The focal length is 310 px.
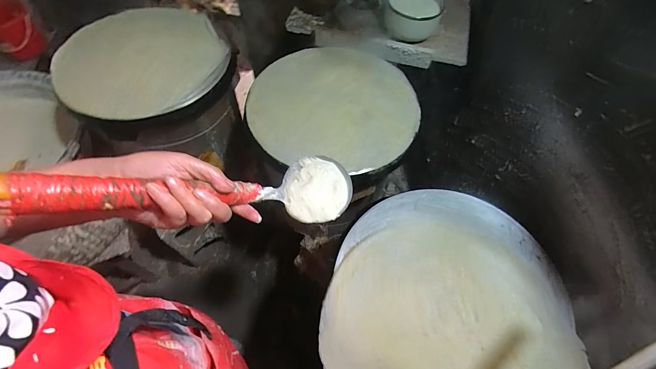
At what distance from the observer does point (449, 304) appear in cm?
51.4

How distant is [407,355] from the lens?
45.4 cm

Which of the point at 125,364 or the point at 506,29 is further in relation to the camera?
the point at 506,29

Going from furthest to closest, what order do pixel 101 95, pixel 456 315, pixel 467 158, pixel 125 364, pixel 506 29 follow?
pixel 467 158 → pixel 506 29 → pixel 101 95 → pixel 456 315 → pixel 125 364

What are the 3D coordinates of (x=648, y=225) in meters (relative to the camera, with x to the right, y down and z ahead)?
(0.526, 0.067, 0.509)

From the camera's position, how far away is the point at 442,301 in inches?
20.35

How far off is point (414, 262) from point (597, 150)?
407 millimetres

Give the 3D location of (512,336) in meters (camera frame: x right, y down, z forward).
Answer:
(0.286, 0.235, 0.480)

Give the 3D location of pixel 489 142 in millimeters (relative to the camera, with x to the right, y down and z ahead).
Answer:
(494, -130, 949)

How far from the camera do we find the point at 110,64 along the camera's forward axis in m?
0.709

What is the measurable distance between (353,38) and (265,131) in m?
0.406

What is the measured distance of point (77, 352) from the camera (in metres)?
0.228

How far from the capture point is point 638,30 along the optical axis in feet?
1.687

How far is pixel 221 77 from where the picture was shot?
0.749 meters

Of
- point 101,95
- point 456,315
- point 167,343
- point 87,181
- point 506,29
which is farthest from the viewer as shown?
point 506,29

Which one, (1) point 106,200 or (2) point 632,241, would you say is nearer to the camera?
(1) point 106,200

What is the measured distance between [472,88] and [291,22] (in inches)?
23.83

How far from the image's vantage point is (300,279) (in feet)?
4.637

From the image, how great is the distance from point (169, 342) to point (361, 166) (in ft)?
1.438

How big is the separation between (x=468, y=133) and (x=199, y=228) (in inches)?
40.97

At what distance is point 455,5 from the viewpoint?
0.943 metres

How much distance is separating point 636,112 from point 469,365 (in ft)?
1.630

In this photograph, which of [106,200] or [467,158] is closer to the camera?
[106,200]
